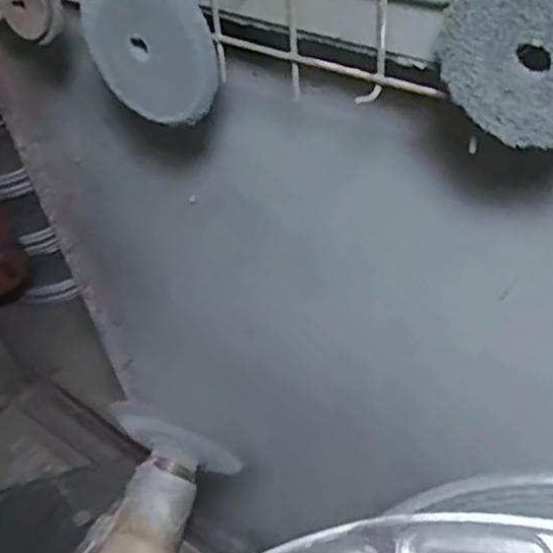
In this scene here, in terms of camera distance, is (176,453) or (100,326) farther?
(100,326)

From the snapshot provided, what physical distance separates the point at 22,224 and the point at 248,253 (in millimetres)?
1019

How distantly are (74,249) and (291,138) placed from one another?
39.6 cm

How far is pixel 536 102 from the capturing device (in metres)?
0.310

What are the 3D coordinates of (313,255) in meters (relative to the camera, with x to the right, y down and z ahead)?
(0.033, -0.019, 0.612)

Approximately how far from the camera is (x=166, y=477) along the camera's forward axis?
0.613 meters

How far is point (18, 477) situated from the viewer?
1421 mm

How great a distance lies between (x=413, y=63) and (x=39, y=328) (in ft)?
5.003

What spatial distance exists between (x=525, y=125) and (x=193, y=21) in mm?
198

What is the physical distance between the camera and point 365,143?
47.1cm

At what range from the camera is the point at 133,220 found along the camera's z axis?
0.710 meters

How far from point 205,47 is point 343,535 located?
0.278m

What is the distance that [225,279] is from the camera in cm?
69.4

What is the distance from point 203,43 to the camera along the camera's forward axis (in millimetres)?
404

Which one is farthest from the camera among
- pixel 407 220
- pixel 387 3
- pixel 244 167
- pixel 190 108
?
pixel 244 167

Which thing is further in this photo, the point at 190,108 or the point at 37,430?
the point at 37,430

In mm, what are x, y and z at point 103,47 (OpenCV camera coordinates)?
(-114, -151, 443)

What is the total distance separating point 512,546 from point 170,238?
1.564 feet

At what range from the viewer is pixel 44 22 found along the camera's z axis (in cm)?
46.4

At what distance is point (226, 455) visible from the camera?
645mm

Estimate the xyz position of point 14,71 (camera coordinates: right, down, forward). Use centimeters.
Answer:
(-24.9, -19.5, 63.6)

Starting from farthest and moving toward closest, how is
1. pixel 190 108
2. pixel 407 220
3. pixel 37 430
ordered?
1. pixel 37 430
2. pixel 407 220
3. pixel 190 108
